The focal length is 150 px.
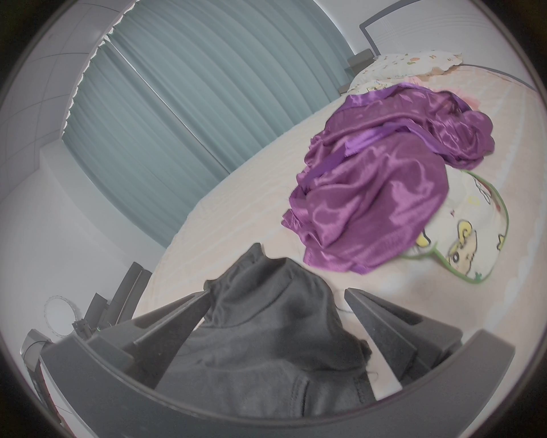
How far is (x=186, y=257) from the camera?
18.17 inches

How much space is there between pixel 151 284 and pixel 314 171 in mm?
843

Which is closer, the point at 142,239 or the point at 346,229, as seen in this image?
the point at 346,229

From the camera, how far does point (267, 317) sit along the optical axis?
5.33 inches

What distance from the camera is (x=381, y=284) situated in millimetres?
103

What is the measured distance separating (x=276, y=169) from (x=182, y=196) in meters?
1.56

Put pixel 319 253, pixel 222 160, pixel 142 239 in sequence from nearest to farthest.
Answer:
1. pixel 319 253
2. pixel 222 160
3. pixel 142 239

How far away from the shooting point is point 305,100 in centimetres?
110.0

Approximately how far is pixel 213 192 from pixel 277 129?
81.7 centimetres

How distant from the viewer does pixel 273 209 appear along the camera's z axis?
11.86 inches

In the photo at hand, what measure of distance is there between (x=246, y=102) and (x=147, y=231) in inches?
86.41

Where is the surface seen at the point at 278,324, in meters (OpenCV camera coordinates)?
(0.005, 0.100, 0.123)

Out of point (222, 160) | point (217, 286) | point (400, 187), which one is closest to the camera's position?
point (400, 187)

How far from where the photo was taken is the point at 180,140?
1.22 metres

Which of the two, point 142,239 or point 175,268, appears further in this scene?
point 142,239

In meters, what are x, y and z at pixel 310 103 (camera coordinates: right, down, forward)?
(0.336, -1.052, 1.120)

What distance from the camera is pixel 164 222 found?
69.84 inches

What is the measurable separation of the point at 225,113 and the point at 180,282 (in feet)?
4.48

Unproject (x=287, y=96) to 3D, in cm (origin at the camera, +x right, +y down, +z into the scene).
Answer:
(12.3, -108.0, 107.4)

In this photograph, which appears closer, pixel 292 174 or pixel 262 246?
pixel 262 246

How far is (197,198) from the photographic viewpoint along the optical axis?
1612 mm

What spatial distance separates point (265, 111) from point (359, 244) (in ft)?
4.69

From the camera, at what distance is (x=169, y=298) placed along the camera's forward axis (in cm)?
33.2
